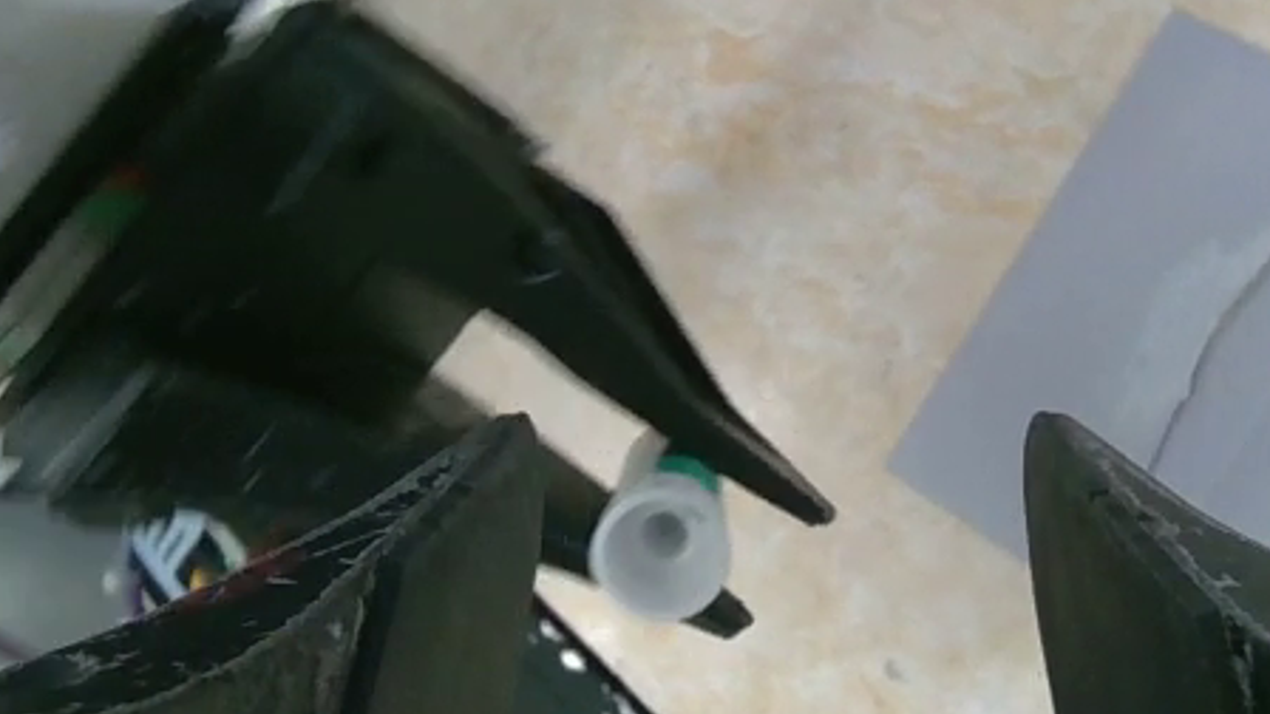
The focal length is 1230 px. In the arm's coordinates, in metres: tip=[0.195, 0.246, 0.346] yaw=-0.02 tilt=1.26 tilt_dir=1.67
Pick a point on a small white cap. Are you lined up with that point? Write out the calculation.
Small white cap: pixel (659, 548)
Spot straight below the gripper: (1115, 644)
Error right in the picture ~ -0.028 m
Error up in the picture ~ -0.008 m (measured in the arm's xy plane; from this camera angle, the point appears above the landing spot)
Picture right, in the arm's axes = (cos(yaw), sin(yaw)) = (cos(-0.02), sin(-0.02)) = (1.000, -0.020)
Picture up, in the arm's axes = (-sin(yaw), cos(yaw)) = (0.020, 1.000)
Move = error right * picture right + error up * picture up = -0.028 * (1.000, -0.020) + (-0.008) * (0.020, 1.000) = (-0.028, -0.007) m
Target = tip + move = (0.195, 0.246) + (-0.028, -0.007) = (0.167, 0.239) m
Length of the move = sqrt((-0.028)**2 + (-0.007)**2) = 0.029 m
Lined up (within 0.02 m)? 0.029 >= 0.02, so no
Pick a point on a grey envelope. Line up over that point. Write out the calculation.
Grey envelope: pixel (1217, 313)
Spot straight below the gripper: (1115, 644)
Error right in the picture ~ 0.049 m
Error up in the picture ~ 0.119 m
Picture right, in the arm's axes = (cos(yaw), sin(yaw)) = (cos(-0.02), sin(-0.02)) = (1.000, -0.020)
Picture up, in the arm's axes = (-sin(yaw), cos(yaw)) = (0.020, 1.000)
Move = error right * picture right + error up * picture up = 0.049 * (1.000, -0.020) + 0.119 * (0.020, 1.000) = (0.051, 0.118) m
Target = tip + move = (0.195, 0.246) + (0.051, 0.118) = (0.246, 0.364) m
Length of the move = sqrt(0.051**2 + 0.118**2) = 0.129 m
Lined up to begin with (within 0.02 m)? 0.129 >= 0.02, so no
